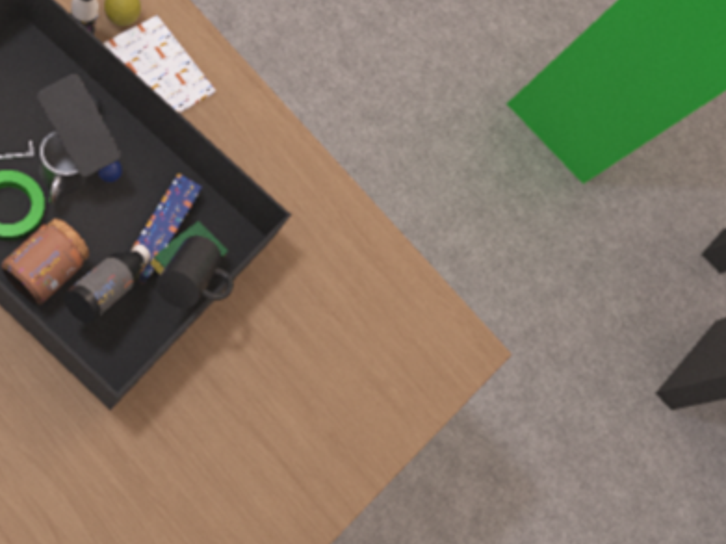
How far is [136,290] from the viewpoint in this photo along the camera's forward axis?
132.4 cm

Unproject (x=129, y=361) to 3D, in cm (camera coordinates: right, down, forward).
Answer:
(-36.8, 14.1, 128.6)

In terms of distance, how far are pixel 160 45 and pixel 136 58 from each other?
0.054 m

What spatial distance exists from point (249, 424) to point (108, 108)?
0.589 m

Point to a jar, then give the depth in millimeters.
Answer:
[45,260], 1199 millimeters

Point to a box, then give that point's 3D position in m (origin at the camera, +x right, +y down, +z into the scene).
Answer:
(168,220), at (-0.319, -0.084, 1.340)

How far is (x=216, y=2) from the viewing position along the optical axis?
2406 mm

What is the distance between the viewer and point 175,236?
137.6cm

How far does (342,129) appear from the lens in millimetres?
2427

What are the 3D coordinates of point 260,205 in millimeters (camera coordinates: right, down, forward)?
(-169, -109, 1364)

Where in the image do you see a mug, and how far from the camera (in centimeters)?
(192, 273), 118.3 centimeters

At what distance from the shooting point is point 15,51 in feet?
4.492

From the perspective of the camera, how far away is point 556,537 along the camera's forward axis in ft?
7.477

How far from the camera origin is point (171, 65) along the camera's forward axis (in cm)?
146.3

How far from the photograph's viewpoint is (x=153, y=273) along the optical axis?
4.405 ft
